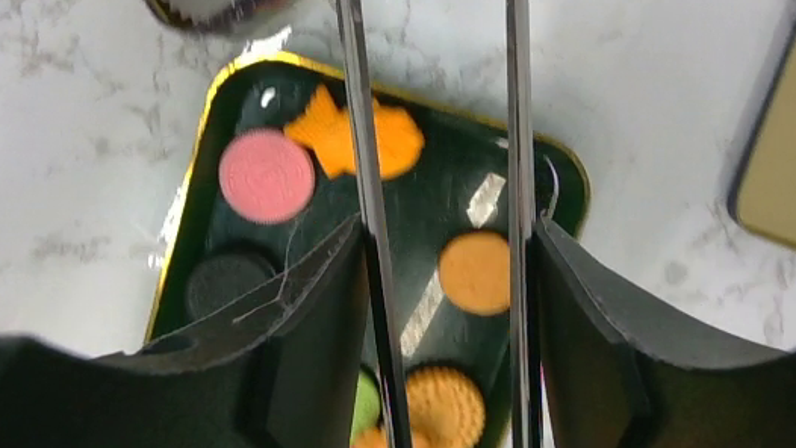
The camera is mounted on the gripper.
The round orange cookie at [474, 262] is placed, relative to the pink cookie at [265, 170], to the right in this shot.
Vertical direction in the photo, the pink cookie at [265, 170] to the round orange cookie at [474, 262]: down.
